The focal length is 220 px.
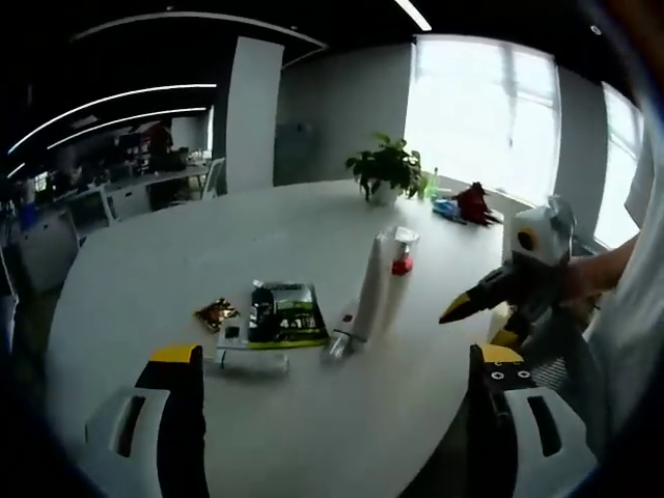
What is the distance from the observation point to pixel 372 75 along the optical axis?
2168mm

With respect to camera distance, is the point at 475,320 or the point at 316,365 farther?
the point at 475,320

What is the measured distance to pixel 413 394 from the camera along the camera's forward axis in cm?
22.5

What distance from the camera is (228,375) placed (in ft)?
0.74

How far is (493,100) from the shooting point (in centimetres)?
144.4

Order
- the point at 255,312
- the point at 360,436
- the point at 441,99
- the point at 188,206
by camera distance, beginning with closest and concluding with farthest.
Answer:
the point at 360,436
the point at 255,312
the point at 188,206
the point at 441,99

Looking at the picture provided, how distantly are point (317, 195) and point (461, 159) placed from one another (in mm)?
1820

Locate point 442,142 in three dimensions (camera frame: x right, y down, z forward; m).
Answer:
(1.178, -1.177, 2.031)

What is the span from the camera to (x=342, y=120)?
2678 millimetres

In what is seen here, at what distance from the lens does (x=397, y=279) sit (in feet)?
0.88

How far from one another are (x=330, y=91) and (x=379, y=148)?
1234mm

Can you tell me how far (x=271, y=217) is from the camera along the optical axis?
0.76m

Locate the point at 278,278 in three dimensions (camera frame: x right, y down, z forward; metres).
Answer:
(-0.119, 0.061, 0.438)

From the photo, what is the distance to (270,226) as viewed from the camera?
2.235 feet

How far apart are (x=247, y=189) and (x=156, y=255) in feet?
8.41

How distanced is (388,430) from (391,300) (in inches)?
6.79

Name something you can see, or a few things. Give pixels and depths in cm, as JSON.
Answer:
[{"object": "white tube", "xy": [371, 282], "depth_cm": 23.0}, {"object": "pump bottle", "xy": [399, 259], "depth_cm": 26.8}, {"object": "potted plant", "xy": [388, 168], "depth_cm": 92.9}, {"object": "gold packet", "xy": [216, 311], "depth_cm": 32.2}, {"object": "green-black sachet", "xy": [286, 313], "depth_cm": 34.5}, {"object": "round white table", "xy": [156, 259], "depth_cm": 43.0}]
